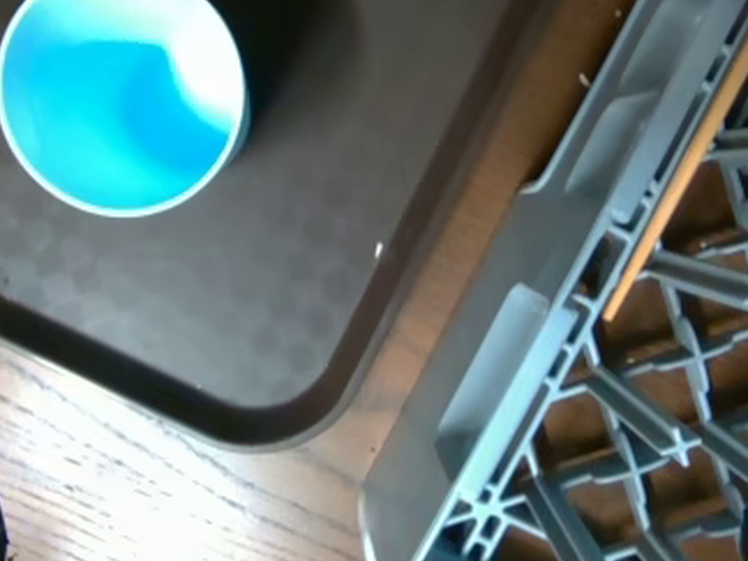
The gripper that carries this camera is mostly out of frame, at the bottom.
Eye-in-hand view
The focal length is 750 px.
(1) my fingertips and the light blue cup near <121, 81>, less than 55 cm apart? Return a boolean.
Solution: True
